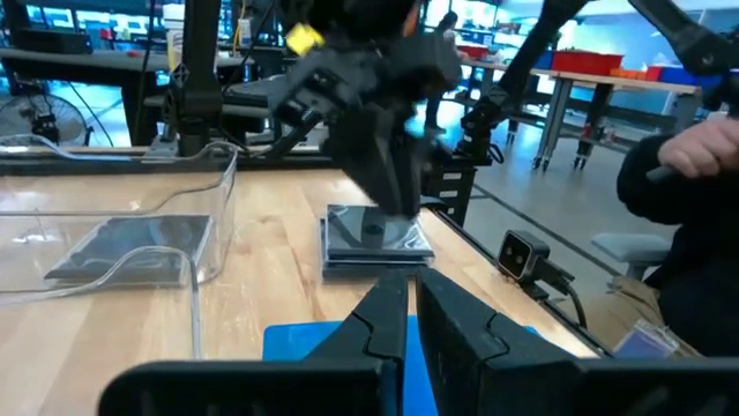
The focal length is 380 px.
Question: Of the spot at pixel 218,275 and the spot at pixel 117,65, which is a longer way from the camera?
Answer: The spot at pixel 117,65.

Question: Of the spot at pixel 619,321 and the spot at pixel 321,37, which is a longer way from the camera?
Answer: The spot at pixel 619,321.

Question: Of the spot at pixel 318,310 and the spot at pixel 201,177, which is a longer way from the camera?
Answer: The spot at pixel 201,177.

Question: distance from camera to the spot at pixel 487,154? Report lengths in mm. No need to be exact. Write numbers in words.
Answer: Eight hundred sixty-four millimetres.

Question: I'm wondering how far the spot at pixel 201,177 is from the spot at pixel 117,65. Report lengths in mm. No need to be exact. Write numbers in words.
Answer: Six hundred twenty-four millimetres.

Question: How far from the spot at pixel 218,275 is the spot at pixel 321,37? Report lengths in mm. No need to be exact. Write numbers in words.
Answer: Two hundred fifty-six millimetres.

